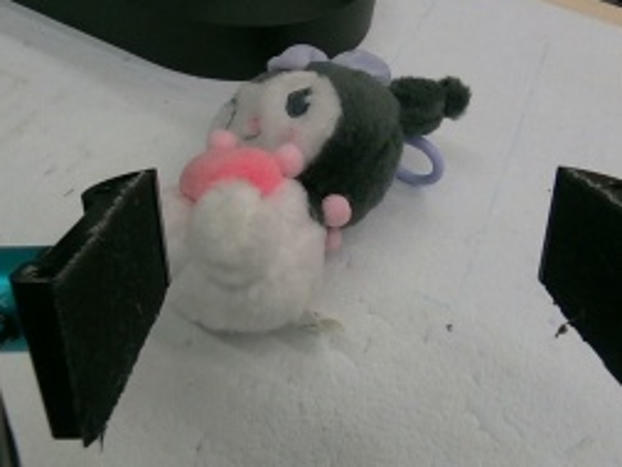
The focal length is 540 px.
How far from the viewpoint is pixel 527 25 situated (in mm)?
316

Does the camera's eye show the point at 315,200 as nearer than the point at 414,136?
Yes

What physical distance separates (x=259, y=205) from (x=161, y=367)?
6.4 cm

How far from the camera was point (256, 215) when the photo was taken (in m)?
0.136

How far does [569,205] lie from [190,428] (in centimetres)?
11.6

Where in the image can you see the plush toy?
(283, 210)

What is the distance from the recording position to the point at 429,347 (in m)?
0.176

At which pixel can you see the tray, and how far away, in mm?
(197, 40), 241 mm

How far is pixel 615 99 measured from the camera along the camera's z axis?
0.276 m

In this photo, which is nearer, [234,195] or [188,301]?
[234,195]

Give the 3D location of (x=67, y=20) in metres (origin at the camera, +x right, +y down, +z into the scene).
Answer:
(-0.124, -0.108, 0.269)

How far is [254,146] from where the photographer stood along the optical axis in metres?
0.167

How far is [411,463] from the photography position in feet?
0.500

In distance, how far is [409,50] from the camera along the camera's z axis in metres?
0.287

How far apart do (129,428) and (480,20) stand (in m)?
0.287

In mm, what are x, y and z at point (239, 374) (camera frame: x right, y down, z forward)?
(-22, 43, 164)

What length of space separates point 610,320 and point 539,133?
18.3 centimetres

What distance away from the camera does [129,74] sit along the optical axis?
25.1cm

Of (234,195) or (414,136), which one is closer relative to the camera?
(234,195)
